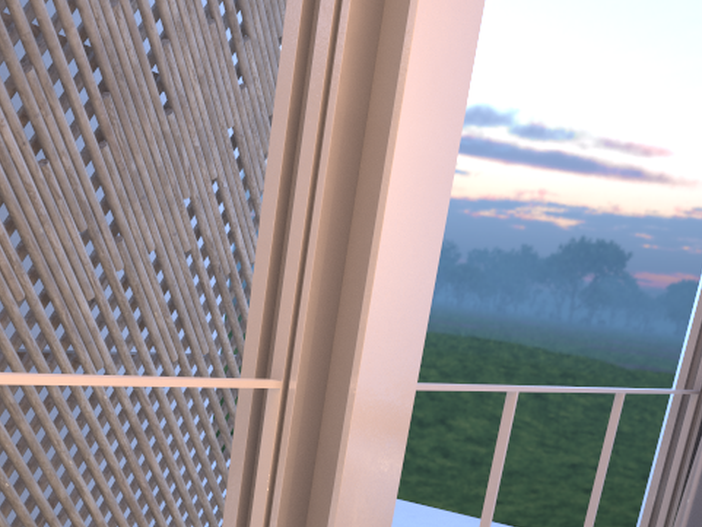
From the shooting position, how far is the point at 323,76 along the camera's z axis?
1.47 meters

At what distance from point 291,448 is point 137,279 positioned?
245 centimetres

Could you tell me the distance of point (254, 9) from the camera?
434cm

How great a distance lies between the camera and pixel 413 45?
1429 millimetres

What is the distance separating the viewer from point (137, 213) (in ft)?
12.6

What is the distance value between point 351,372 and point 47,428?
2.18 m

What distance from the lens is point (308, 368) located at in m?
1.48

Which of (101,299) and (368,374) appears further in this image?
(101,299)

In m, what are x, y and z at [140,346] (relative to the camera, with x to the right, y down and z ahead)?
(-0.64, 0.23, 3.90)

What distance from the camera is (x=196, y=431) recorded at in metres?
4.25

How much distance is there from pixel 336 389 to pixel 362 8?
38 centimetres

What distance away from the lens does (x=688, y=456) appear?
307cm

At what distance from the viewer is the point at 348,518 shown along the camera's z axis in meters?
1.44

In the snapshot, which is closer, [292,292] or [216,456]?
[292,292]

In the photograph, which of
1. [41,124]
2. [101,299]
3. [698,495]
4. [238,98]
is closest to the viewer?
[698,495]

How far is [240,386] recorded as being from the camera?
139 centimetres

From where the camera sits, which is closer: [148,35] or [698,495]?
[698,495]

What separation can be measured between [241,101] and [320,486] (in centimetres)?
292

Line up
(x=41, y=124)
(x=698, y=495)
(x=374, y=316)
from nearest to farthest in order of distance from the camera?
(x=374, y=316) < (x=698, y=495) < (x=41, y=124)

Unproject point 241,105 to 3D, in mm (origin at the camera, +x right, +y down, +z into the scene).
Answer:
(-352, -456, 4325)

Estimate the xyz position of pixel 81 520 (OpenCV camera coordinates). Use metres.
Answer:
(-0.81, 0.71, 3.65)

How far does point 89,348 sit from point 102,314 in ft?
0.38

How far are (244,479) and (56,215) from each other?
6.94ft
